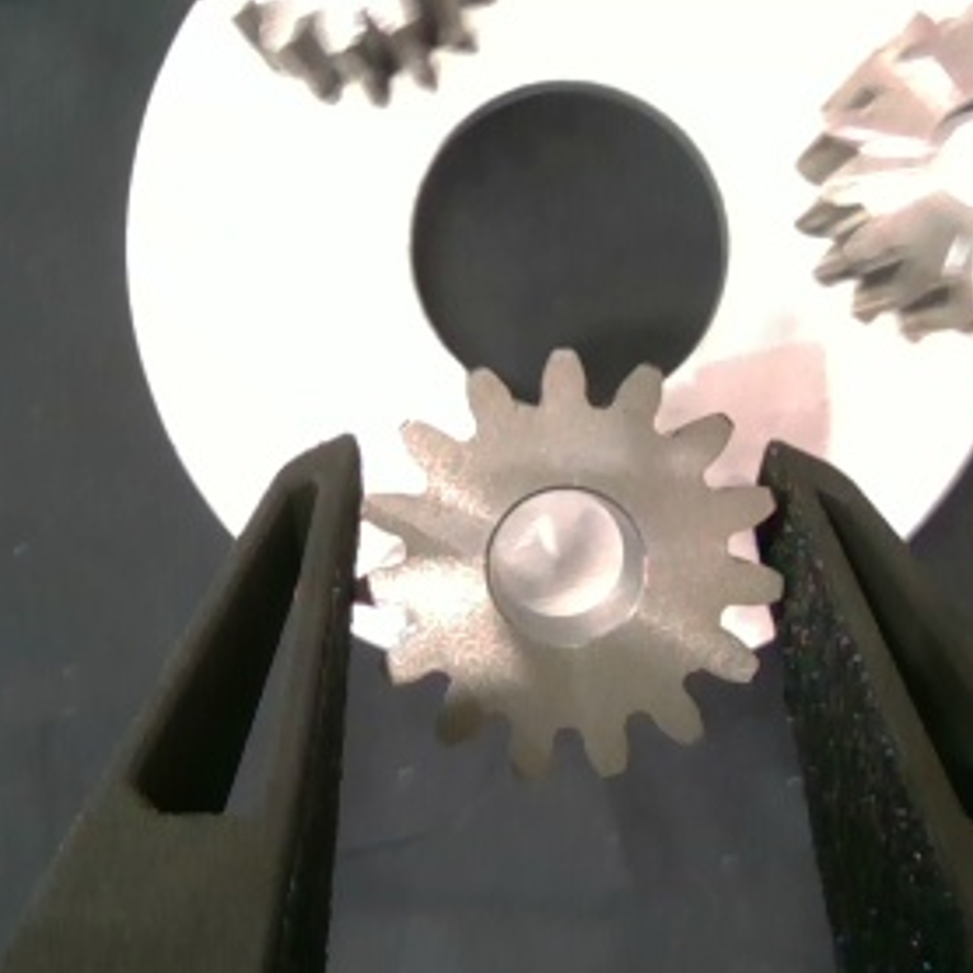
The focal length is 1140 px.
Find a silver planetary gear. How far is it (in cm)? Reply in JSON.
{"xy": [568, 582], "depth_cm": 11.3}
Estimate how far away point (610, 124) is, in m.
0.181
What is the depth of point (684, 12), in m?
0.175
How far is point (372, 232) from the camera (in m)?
0.180
